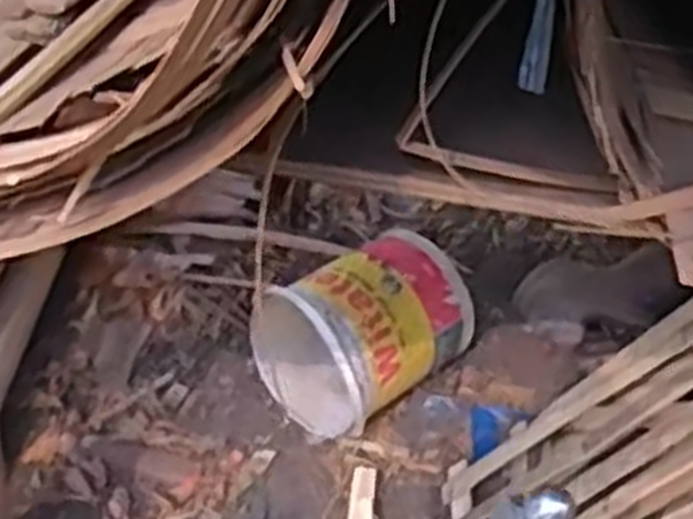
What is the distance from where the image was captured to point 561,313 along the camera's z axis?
1.290 metres

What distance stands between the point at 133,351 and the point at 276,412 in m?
0.184

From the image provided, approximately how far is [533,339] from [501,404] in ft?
0.317

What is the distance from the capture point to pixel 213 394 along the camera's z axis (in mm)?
1267

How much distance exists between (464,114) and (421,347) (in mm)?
585

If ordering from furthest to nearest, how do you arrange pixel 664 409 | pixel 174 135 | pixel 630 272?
pixel 630 272 → pixel 664 409 → pixel 174 135

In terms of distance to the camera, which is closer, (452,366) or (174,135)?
(174,135)

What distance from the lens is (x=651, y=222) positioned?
19.70 inches

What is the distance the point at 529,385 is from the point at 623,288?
16.2cm

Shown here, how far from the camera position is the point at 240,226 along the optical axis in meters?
1.434

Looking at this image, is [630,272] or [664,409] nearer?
[664,409]

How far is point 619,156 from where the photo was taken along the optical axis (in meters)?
0.496

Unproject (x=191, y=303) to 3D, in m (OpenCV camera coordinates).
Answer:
(-0.190, 0.053, 1.373)

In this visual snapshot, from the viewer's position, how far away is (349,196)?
1.537 meters

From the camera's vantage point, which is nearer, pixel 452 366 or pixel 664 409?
pixel 664 409

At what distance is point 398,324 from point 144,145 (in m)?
0.741

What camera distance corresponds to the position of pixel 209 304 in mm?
1376

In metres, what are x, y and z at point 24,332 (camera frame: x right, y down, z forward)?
(-0.352, 0.080, 1.242)

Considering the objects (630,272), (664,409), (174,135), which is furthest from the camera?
(630,272)

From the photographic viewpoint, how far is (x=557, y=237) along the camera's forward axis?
4.822 ft

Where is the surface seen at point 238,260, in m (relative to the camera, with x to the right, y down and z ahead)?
(-0.137, 0.000, 1.413)

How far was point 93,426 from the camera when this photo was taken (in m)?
1.217

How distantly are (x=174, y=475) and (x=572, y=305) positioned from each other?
1.627 feet
